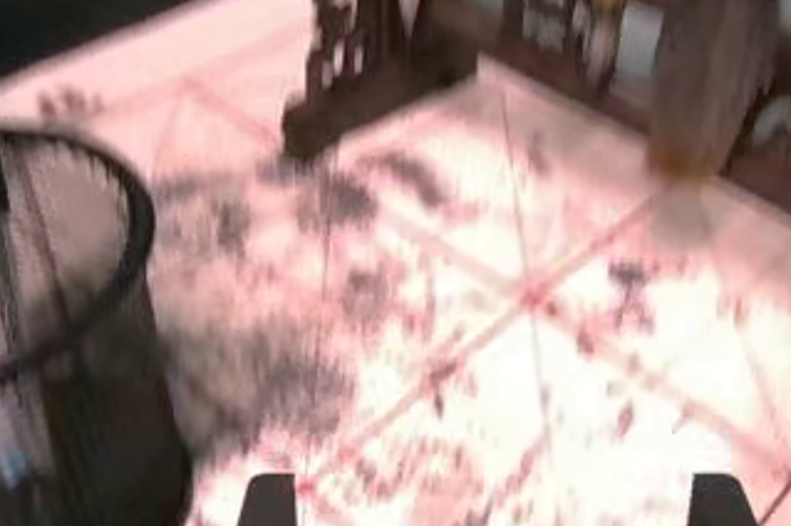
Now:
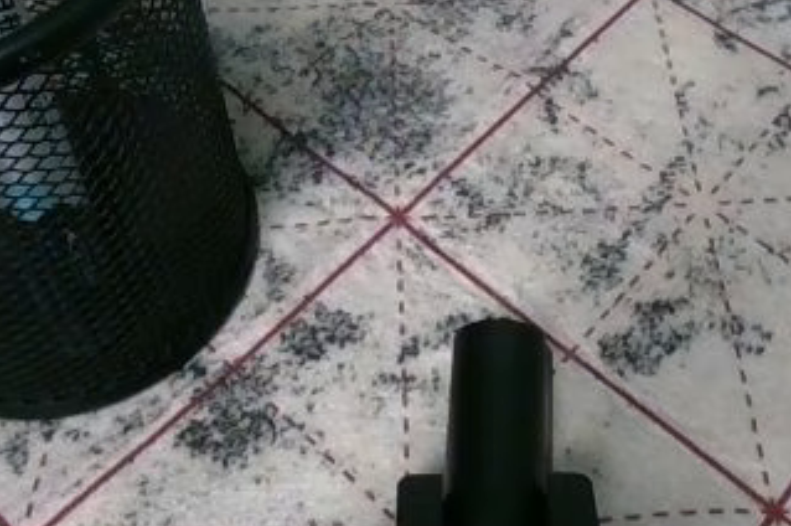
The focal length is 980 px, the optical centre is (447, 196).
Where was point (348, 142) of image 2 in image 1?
[272, 421]
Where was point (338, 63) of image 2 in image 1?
[272, 354]
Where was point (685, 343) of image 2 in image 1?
out of view
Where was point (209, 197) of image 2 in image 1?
[149, 465]
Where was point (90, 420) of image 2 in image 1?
out of view
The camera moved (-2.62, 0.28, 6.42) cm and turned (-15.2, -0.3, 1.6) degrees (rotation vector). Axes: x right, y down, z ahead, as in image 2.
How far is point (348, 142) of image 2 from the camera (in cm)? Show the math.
In image 1: (272, 421)
Lens distortion: small
With the camera's turn undone = (272, 421) rotated by (15.2, 0.3, -1.6) degrees = (284, 162)
Parallax in x = 284 - 348 = -64 px
Pixels from centre = 284 - 447 = -163 px
Depth = (focal length * move right - pixels from centre * move ahead) / parallax = (980 * (-2.62) - (-163) * 6.42) / (-64) = (-2567.6 - (-1046.46)) / (-64) = -1521.14 / (-64) = 23.8 cm
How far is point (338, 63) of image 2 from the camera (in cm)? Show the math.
In image 1: (272, 354)
Lens distortion: small
With the camera's turn undone = (272, 354) rotated by (15.2, 0.3, -1.6) degrees = (279, 97)
Parallax in x = 279 - 338 = -59 px
Pixels from centre = 279 - 447 = -168 px
Depth = (focal length * move right - pixels from centre * move ahead) / parallax = (980 * (-2.62) - (-168) * 6.42) / (-59) = (-2567.6 - (-1078.56)) / (-59) = -1489.04 / (-59) = 25.2 cm
